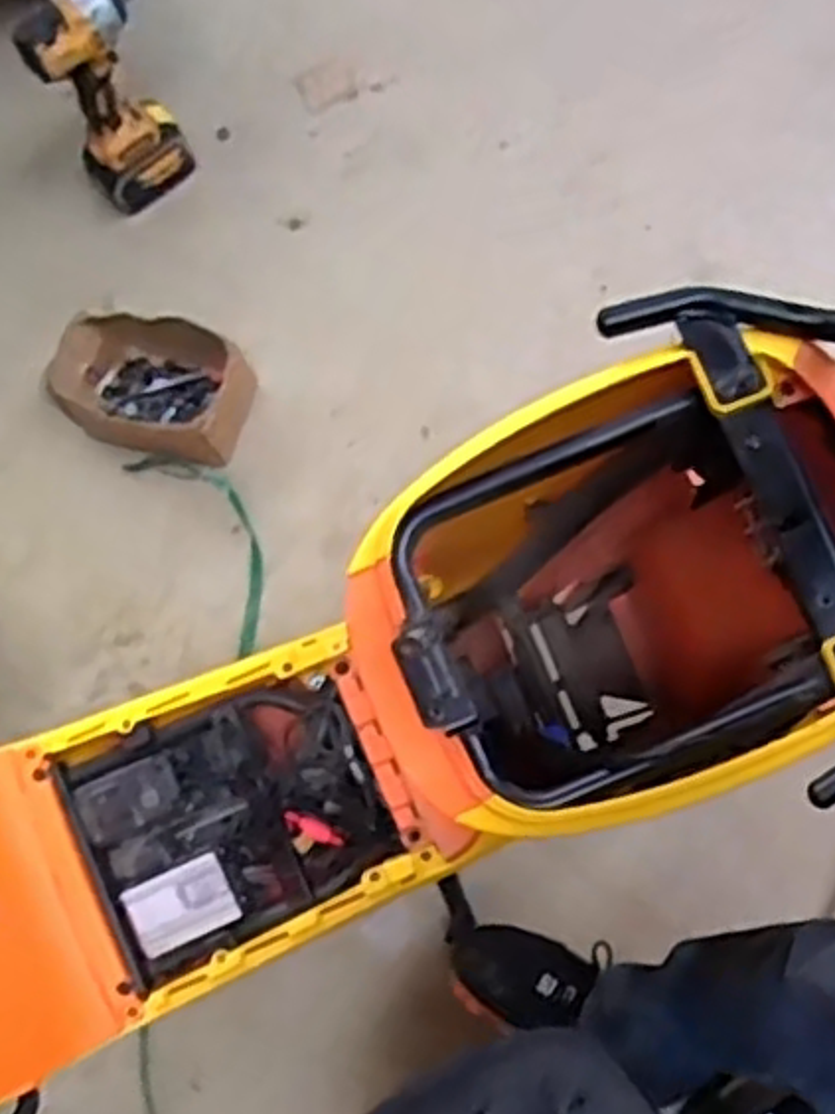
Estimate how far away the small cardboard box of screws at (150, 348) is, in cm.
134.2
